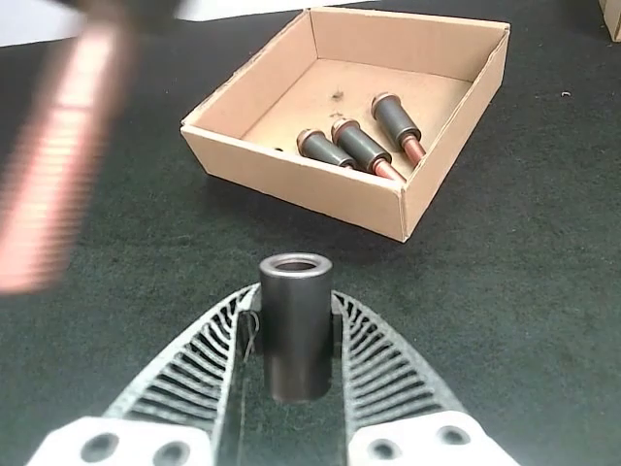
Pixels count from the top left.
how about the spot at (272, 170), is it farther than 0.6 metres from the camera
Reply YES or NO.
NO
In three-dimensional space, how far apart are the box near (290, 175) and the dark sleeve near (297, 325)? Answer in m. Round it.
0.14 metres
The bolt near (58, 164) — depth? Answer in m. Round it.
0.36 metres
